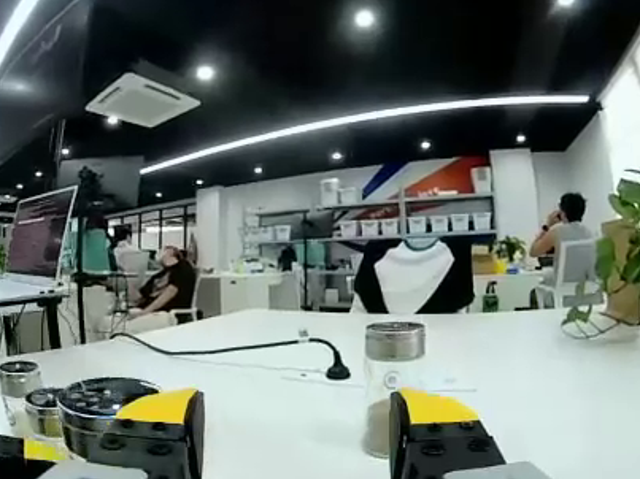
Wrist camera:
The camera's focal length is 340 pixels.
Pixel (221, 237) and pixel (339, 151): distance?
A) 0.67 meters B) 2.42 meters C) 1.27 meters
B)
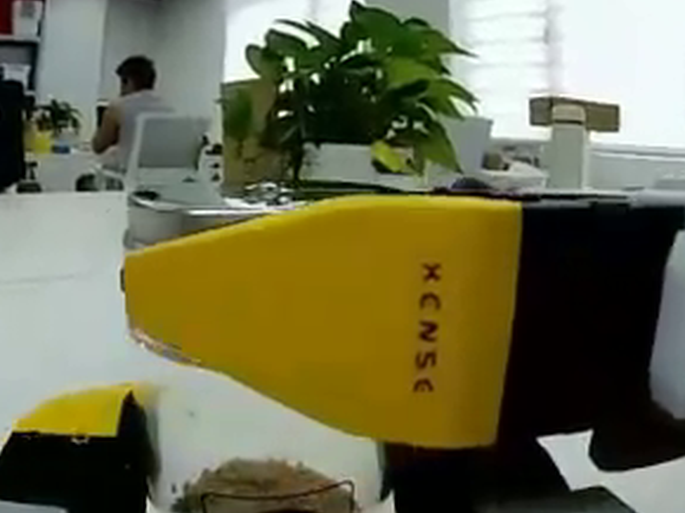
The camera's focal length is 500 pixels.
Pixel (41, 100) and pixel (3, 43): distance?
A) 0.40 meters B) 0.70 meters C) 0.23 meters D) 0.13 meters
B)
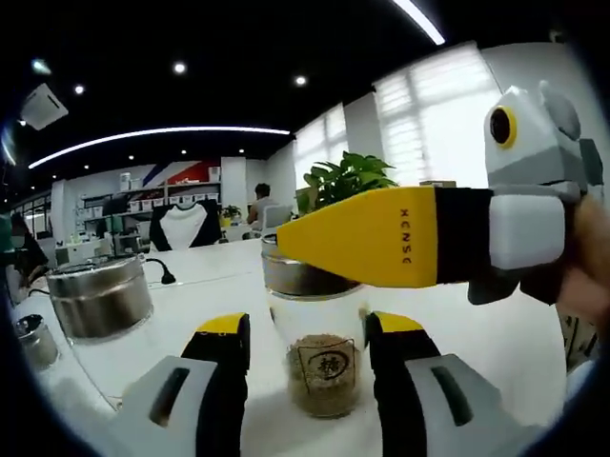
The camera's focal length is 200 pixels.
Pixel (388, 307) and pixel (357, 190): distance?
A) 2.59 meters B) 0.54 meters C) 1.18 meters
B)
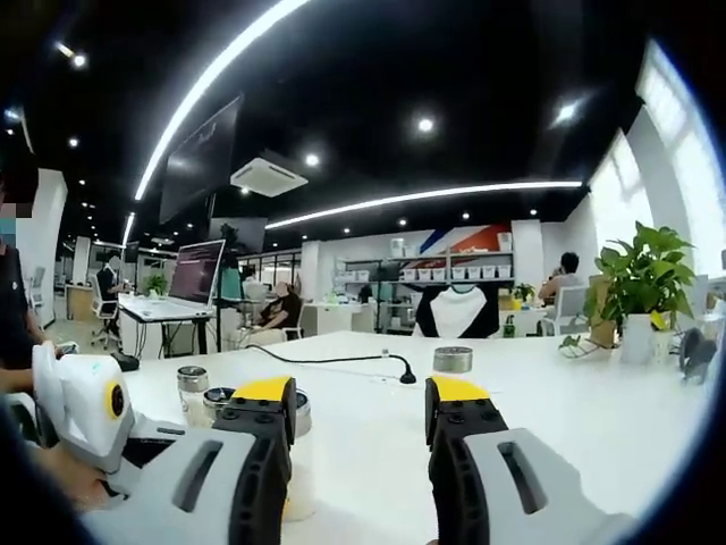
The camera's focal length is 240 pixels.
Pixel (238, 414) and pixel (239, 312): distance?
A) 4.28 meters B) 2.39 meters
B)
